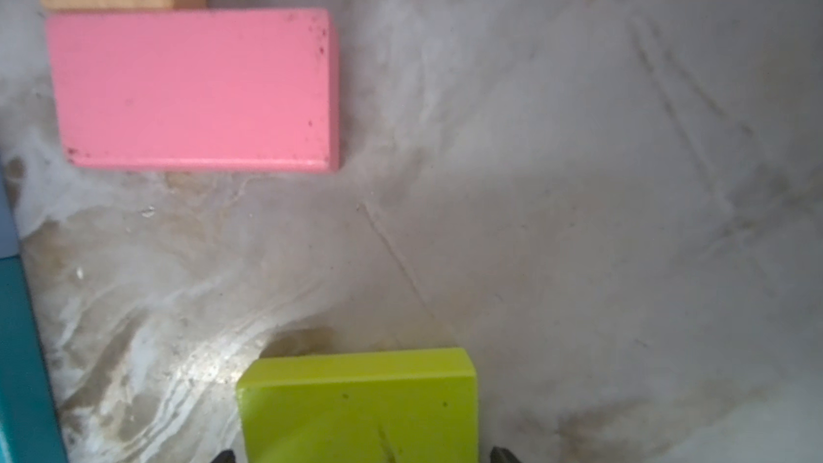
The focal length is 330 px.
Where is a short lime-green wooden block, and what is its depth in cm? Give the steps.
Pixel: (360, 419)
Edges: (242, 425), (477, 415)
Apparent size = √((477 − 242)² + (425 − 415)²) = 235 px
Actual size ≈ 6.0 cm
Depth = focal length × actual size ÷ apparent size = 330 × 6.0 ÷ 235 = 8.4 cm
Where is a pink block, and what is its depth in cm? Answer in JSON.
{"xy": [184, 89], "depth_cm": 7.2}
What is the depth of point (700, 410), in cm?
9.2
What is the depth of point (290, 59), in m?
0.069
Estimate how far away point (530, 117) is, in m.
0.079
